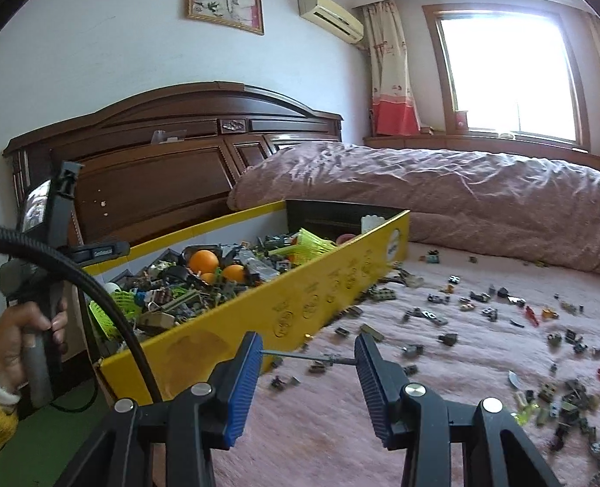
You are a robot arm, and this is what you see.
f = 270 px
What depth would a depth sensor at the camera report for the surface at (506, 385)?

150mm or so.

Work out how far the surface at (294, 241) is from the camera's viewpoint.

I'd estimate 383mm.

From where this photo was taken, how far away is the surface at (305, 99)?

1677mm, roughly.

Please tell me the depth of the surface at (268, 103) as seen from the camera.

1402mm.

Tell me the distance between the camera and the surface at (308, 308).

It's roughly 268mm from the lens.

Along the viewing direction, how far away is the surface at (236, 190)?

Estimated at 910mm.

